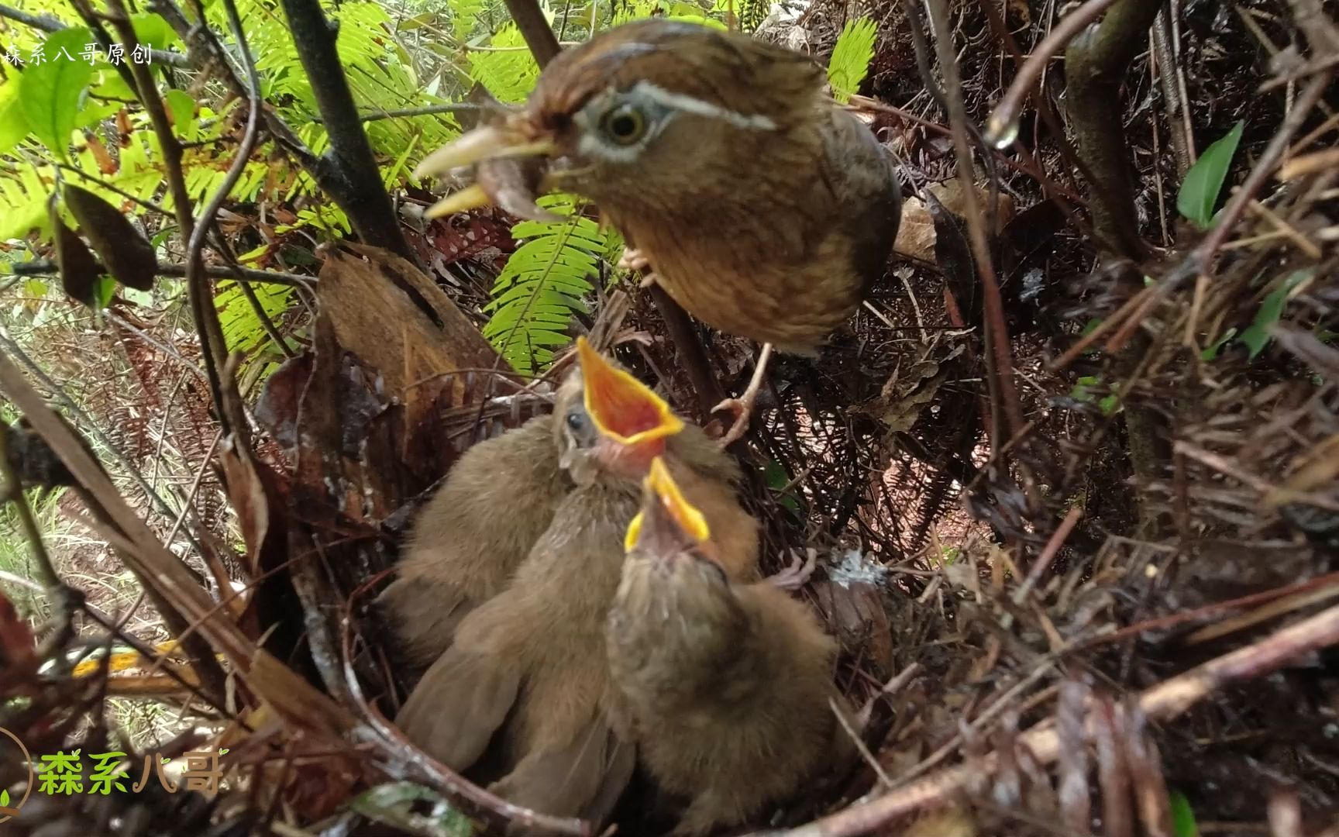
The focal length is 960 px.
breadth of the adult brown bird at (706, 176) (centimeters): 7
camera proximity the green fern frond at (544, 285) vs the second nestling chick at (561, 612): second nestling chick
